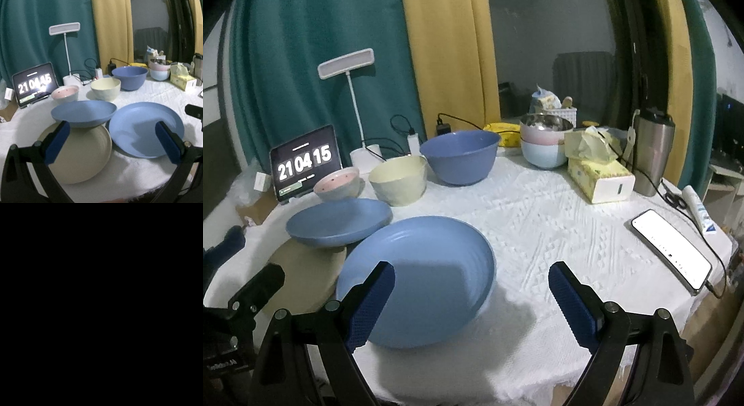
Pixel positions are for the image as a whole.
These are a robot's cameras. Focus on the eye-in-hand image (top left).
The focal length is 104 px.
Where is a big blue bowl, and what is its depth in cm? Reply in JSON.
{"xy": [130, 78], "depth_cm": 39.0}
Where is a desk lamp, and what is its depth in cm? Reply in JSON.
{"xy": [64, 28], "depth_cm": 38.2}
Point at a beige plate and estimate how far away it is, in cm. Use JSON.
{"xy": [78, 154], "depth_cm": 19.6}
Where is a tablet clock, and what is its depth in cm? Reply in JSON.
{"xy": [34, 84], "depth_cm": 41.8}
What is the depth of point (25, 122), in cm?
29.0
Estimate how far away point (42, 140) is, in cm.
20.7
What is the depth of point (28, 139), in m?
0.22
